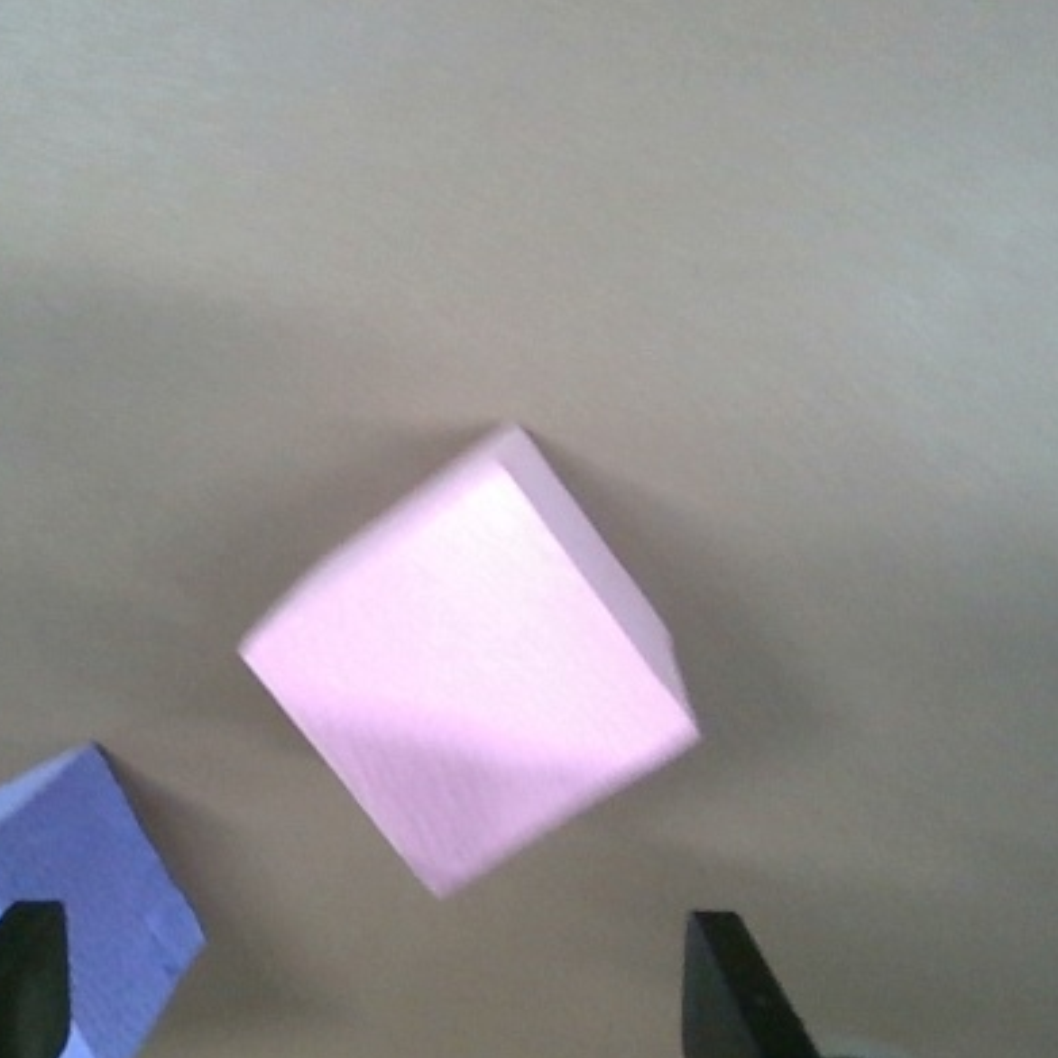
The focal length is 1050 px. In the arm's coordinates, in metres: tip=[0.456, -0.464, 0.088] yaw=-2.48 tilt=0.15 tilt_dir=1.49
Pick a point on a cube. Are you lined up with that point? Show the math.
Cube: pixel (477, 667)
Where the gripper would land: (405, 869)
Gap right in the image ≈ 0.014 m
Gap up in the image ≈ 0.040 m
Image right, in the arm's axes = (cos(yaw), sin(yaw)) = (cos(-2.48), sin(-2.48)) = (-0.789, -0.614)
Image up, in the arm's axes = (-sin(yaw), cos(yaw)) = (0.614, -0.789)
Move = gap right × image right + gap up × image up = 0.014 × (-0.789, -0.614) + 0.040 × (0.614, -0.789) = (0.014, -0.040) m
Target = tip + move = (0.456, -0.464) + (0.014, -0.040) = (0.470, -0.504) m
Distance to move = √(0.014² + (-0.040)²) = 0.042 m
Lined up (within 0.02 m)? 0.042 ≥ 0.02, so no
